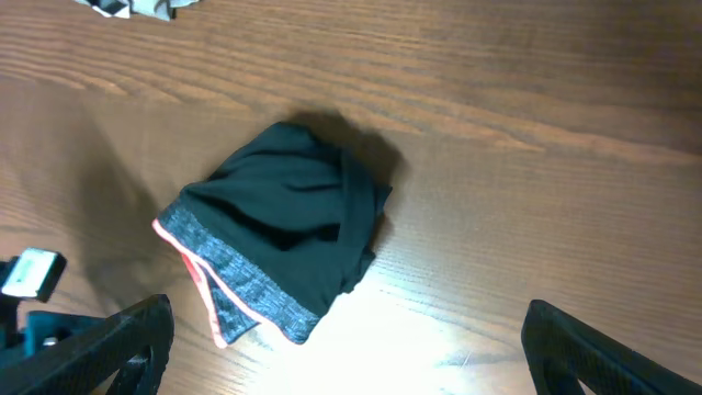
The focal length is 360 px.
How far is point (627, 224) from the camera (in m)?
0.297
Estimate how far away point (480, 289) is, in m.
0.325
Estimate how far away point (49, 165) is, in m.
0.440
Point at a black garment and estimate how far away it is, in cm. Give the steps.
Pixel: (274, 221)
Endpoints: (211, 176), (338, 293)
Span in the image = sqrt((338 - 211)^2 + (293 - 176)^2) = 173 px
Real span: about 16.0 cm
Depth = focal length * real span / span in the image = 360 * 16.0 / 173 = 33.3 cm
